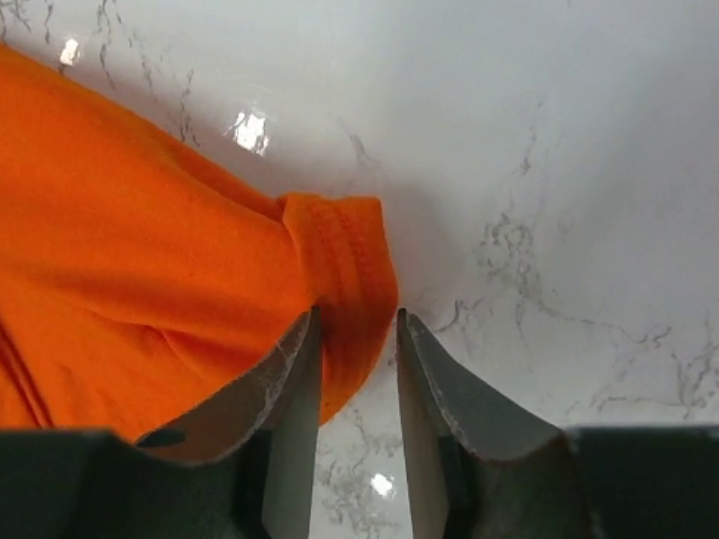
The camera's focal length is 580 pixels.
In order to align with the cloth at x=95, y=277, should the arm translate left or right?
Left.

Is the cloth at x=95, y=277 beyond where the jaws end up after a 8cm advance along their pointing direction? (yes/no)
No.

